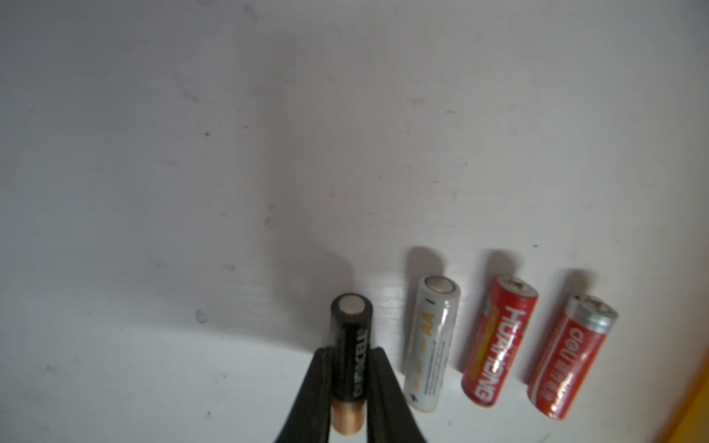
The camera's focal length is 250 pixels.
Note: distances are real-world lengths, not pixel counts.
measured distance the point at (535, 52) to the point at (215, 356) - 14.5 cm
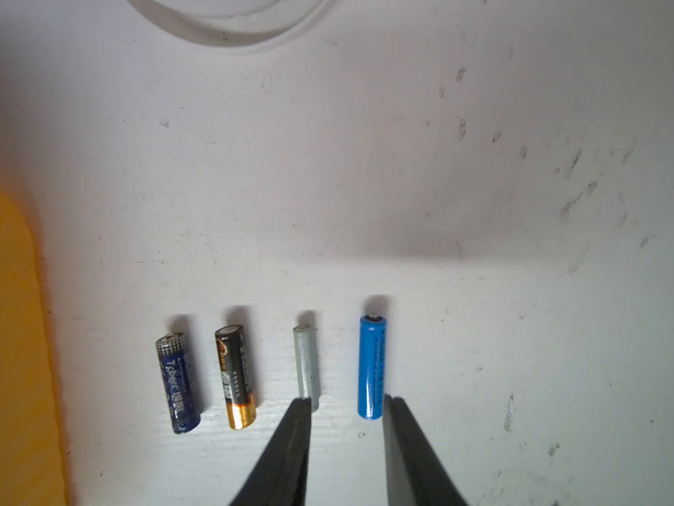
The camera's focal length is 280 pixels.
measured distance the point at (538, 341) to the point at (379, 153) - 12.9 cm
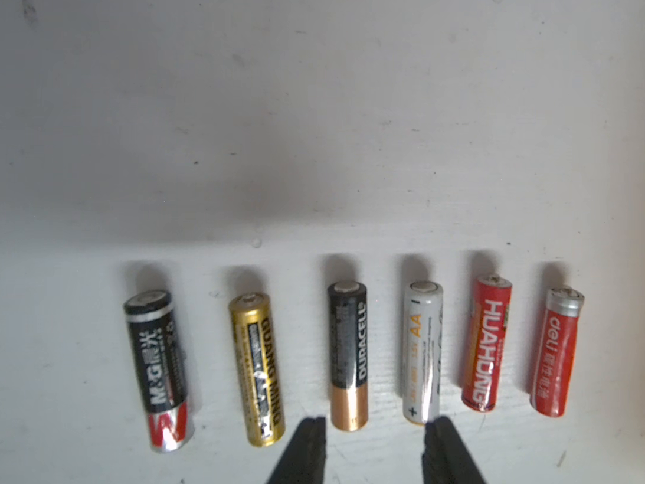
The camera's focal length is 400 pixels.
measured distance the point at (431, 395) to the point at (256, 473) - 7.2 cm
